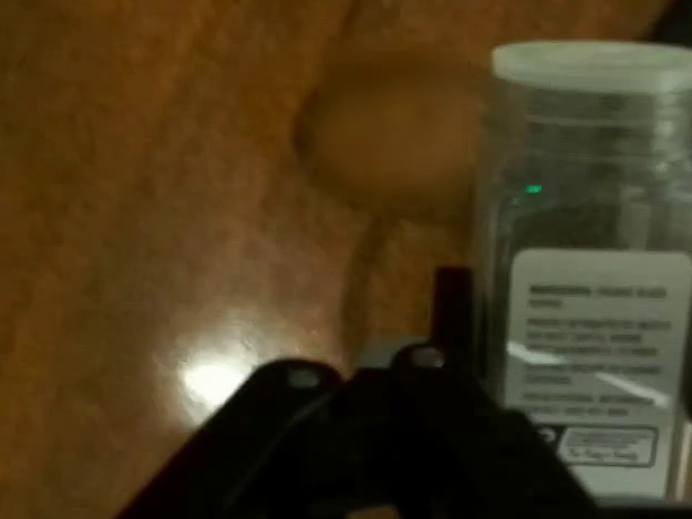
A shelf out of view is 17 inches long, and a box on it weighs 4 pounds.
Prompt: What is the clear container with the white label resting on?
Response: It is on a brown wooden surface.

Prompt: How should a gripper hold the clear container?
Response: Gently around its sides, without squeezing hard.

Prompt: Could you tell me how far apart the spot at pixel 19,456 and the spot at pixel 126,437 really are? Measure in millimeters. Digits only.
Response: 30

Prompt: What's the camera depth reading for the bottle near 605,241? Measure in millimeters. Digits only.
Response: 130

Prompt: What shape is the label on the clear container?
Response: The label is a rectangle with rounded corners.

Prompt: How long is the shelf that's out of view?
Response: 17 inches

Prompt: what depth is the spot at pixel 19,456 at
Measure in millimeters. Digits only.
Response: 235

